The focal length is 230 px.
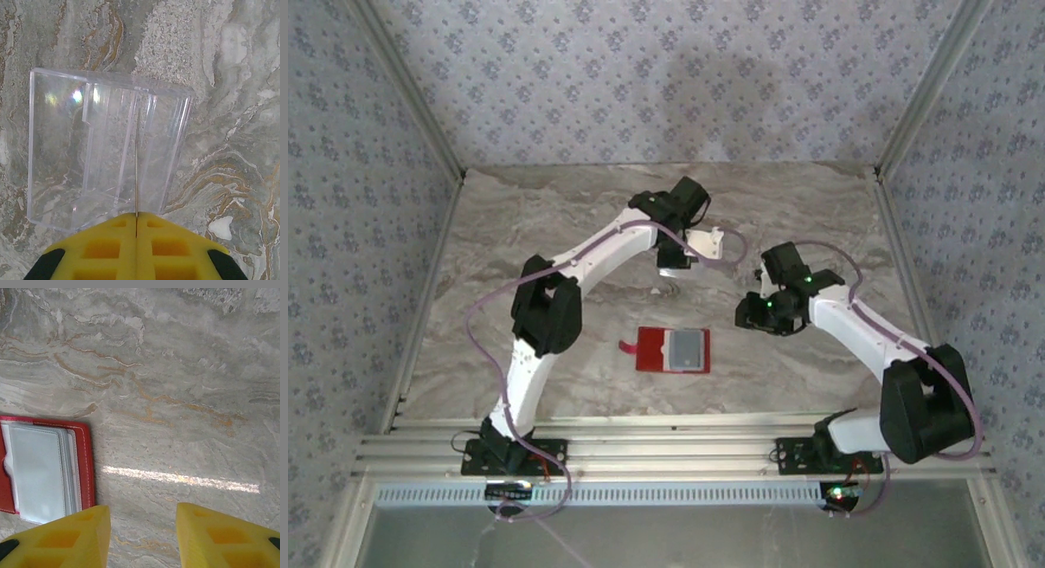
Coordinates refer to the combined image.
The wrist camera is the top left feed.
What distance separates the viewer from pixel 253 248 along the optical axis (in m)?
0.176

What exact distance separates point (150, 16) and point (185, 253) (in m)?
0.146

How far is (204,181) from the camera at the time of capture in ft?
0.570

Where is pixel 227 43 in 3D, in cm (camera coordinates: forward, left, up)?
(14.5, -5.5, 6.1)

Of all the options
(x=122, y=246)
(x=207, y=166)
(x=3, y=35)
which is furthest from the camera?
(x=3, y=35)

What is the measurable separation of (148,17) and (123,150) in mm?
99

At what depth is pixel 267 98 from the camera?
0.481ft

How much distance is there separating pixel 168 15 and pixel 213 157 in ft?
0.335

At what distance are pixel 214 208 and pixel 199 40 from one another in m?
0.122

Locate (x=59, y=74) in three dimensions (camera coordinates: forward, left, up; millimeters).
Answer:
(186, 66, 54)

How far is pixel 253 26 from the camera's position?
0.138 metres

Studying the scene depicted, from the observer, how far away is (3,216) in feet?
0.848

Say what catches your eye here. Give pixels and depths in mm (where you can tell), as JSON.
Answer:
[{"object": "clear plastic sleeve", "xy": [88, 152]}, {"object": "marble table", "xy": [253, 117], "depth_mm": 152}]

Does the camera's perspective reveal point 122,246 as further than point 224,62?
No

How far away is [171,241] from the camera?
0.071 meters

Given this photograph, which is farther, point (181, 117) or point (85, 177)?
point (85, 177)

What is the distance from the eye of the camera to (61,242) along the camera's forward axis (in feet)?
0.219

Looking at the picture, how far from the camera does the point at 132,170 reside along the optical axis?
0.190 m
